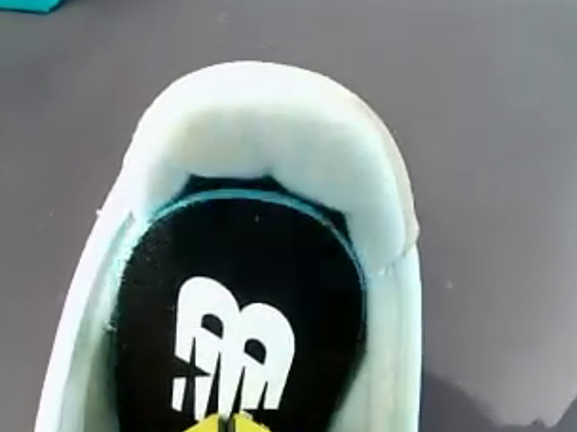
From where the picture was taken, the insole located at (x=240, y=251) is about 8 cm away.
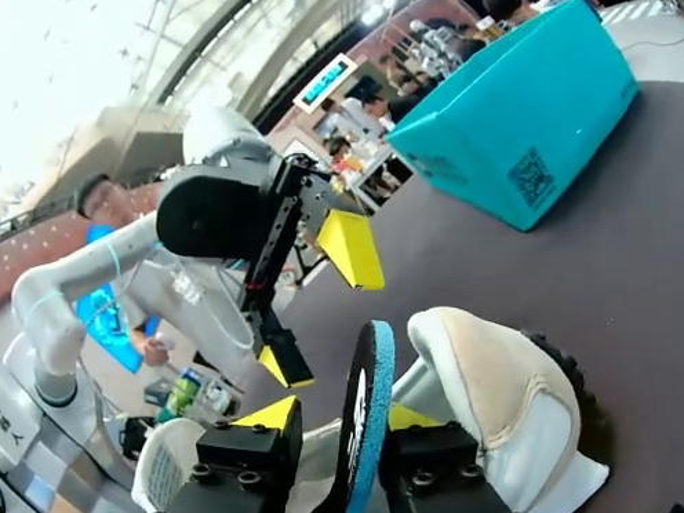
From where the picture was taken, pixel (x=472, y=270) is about 28 cm away.
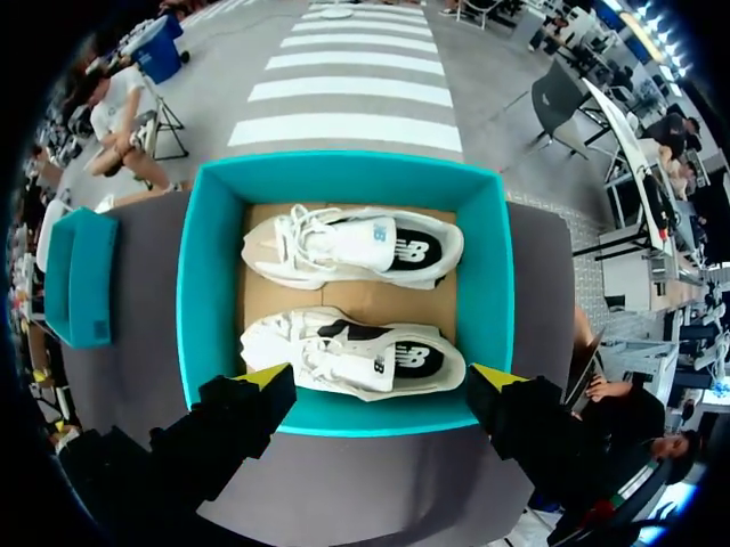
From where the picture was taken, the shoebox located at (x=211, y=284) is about 26 cm away.
